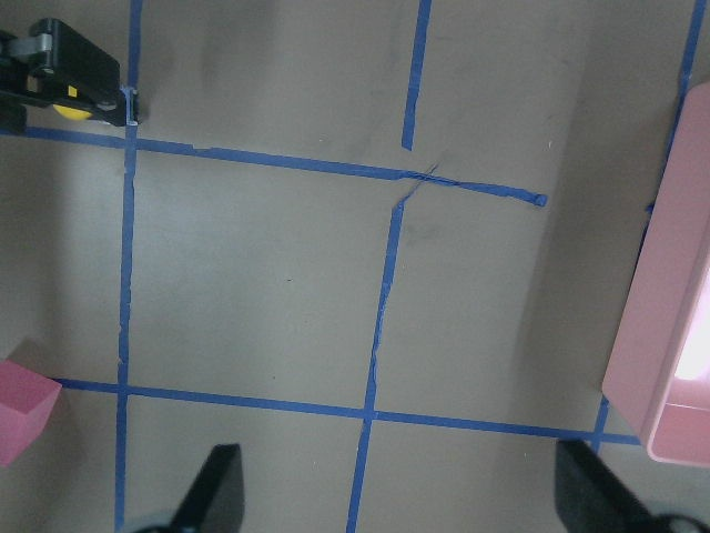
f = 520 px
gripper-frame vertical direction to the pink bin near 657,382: Down.
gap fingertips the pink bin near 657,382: 345 mm.
